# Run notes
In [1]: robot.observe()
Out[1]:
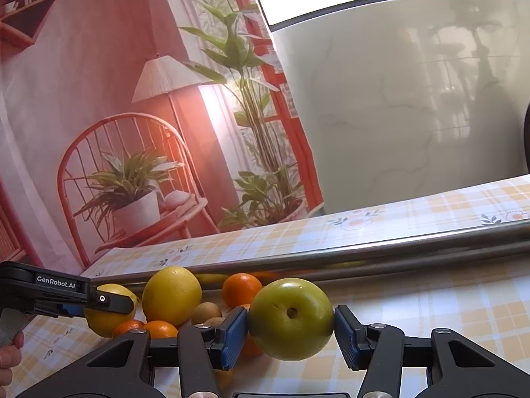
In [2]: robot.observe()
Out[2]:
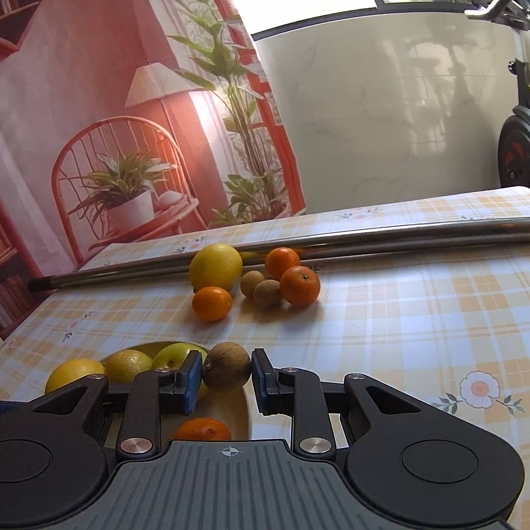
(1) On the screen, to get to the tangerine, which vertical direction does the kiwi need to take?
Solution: up
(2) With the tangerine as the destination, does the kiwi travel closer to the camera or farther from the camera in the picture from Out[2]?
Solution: farther
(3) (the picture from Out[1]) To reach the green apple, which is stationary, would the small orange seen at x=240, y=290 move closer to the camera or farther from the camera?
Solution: closer
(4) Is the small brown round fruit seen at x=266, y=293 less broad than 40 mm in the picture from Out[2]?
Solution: Yep.
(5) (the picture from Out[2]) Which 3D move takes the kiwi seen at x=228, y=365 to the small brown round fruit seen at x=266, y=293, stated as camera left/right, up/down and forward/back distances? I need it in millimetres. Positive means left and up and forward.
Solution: [-37, 27, 160]
